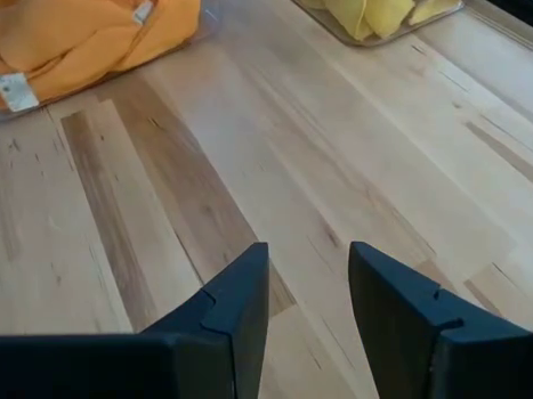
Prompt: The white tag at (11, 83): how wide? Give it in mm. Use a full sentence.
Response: The breadth of the white tag at (11, 83) is about 22 mm.

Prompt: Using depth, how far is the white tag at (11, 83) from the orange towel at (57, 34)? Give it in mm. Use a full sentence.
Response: The direct distance between the white tag at (11, 83) and the orange towel at (57, 34) works out to 54 mm.

